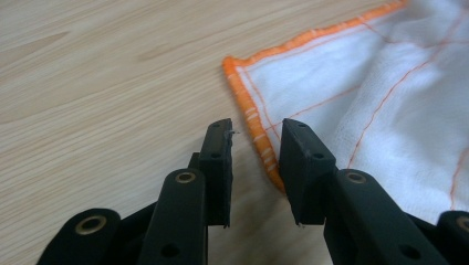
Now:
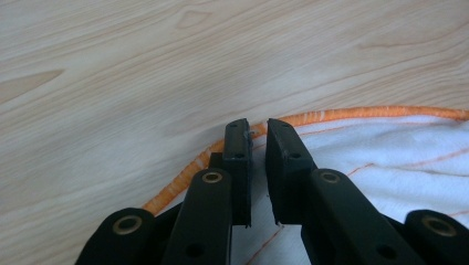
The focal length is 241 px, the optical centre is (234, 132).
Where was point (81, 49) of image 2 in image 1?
[82, 18]
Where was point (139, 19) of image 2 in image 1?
out of view
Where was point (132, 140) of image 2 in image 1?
[115, 67]
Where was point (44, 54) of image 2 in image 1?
[57, 24]
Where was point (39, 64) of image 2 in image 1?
[53, 31]
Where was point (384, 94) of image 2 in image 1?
[316, 16]
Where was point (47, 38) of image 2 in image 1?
[59, 15]
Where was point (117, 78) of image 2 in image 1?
[107, 32]
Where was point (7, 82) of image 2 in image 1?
[31, 43]
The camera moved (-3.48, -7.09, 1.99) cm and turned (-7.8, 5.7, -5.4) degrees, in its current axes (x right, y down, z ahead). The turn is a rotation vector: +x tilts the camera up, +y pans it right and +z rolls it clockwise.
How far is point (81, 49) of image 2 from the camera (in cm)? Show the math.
Match in image 1: (82, 18)
Lens distortion: small
Without the rotation = (82, 18) rotated by (7.8, -5.7, 5.4) degrees = (46, -54)
Shift in y = -54 - 49 = -103 px
Pixels from centre = -54 - 132 = -186 px
Depth = (focal length · move down - pixels from centre · move ahead) / shift = (241 · (-7.09) - (-186) · 1.99) / (-103) = (-1708.69 - (-370.14)) / (-103) = -1338.55 / (-103) = 13.0 cm
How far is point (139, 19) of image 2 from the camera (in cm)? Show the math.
Match in image 1: out of view, so can't triangulate
Depth ≈ 13.6 cm
